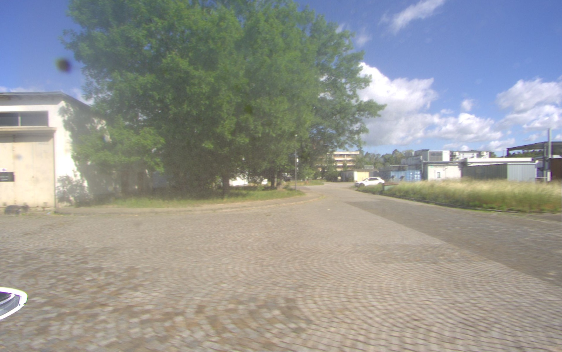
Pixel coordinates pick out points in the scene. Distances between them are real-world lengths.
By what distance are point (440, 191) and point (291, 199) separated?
10343mm

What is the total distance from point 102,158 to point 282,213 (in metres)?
8.35

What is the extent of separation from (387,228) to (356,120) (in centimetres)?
2149

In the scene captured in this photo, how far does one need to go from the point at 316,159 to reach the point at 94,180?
22.1m

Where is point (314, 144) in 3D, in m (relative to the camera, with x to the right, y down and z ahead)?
(3.42, -3.67, 29.42)

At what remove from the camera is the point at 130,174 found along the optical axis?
2099 centimetres

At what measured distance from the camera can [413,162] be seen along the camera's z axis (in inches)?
2052

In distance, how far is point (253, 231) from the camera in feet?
28.1

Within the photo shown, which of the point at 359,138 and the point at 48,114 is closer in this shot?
the point at 48,114

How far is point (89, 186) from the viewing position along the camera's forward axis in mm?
16621

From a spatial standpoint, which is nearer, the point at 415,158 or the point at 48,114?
the point at 48,114

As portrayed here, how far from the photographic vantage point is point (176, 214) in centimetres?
1331

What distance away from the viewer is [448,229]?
872cm

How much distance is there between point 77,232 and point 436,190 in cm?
2047

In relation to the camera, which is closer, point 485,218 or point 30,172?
point 485,218

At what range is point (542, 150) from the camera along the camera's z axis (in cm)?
5299

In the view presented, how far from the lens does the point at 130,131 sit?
1434 centimetres

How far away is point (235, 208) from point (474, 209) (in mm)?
12416

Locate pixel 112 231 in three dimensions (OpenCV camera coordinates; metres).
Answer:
(-5.10, 1.46, 8.67)

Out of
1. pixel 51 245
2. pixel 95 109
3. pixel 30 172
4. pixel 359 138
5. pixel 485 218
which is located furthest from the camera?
pixel 359 138

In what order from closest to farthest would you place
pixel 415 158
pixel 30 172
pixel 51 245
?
1. pixel 51 245
2. pixel 30 172
3. pixel 415 158

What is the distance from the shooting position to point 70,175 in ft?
49.8

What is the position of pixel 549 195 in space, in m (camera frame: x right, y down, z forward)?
(12.61, 0.64, 13.53)
